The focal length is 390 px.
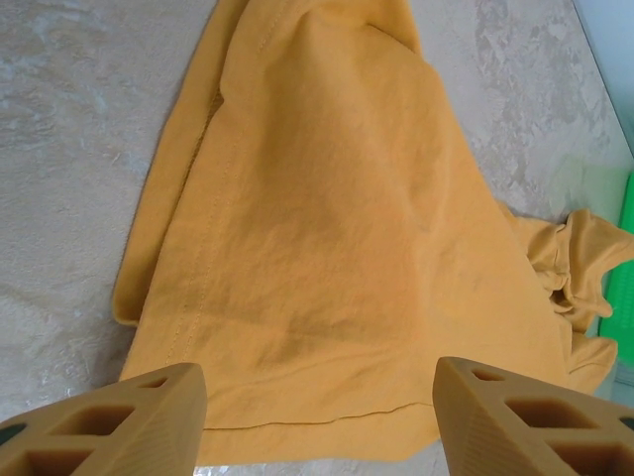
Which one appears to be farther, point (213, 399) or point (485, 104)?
point (485, 104)

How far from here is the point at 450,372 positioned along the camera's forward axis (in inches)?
3.29

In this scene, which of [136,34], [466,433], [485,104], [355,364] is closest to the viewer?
[466,433]

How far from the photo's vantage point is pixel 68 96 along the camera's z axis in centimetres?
14.3

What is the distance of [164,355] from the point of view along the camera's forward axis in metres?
0.158

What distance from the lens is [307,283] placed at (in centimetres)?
19.0

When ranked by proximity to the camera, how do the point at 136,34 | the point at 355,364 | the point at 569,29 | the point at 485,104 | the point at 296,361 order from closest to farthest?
the point at 136,34, the point at 296,361, the point at 355,364, the point at 485,104, the point at 569,29

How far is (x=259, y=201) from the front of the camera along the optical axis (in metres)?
0.191

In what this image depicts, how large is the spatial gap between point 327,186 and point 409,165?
6.8cm

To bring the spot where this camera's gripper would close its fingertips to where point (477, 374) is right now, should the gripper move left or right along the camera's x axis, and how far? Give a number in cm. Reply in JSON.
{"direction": "right", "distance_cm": 3.4}

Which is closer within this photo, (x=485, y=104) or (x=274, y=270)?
(x=274, y=270)

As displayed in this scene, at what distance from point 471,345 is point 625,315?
0.409 metres

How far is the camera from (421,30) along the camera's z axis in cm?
27.1

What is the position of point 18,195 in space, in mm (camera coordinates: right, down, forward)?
(-105, -14, 136)

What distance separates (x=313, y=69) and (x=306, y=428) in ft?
0.632

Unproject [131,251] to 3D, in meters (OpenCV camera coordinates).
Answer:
(-0.075, 0.007, 0.159)

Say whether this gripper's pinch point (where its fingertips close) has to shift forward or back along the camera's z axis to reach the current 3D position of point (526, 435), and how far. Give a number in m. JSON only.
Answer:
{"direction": "back", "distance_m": 0.035}

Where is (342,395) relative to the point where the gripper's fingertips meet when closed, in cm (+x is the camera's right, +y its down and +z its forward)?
(1.6, 5.6, 12.3)

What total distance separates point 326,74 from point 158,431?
176mm

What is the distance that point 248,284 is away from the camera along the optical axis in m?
0.183

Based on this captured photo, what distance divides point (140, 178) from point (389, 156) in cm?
13.4

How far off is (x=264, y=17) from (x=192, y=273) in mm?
123

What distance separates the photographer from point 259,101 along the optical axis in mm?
187

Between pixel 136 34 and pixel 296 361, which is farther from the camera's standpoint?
pixel 296 361

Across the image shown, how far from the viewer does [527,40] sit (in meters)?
0.375

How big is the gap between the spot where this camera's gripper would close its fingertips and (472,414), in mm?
36

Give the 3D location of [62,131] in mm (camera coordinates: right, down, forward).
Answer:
(-94, -39, 143)
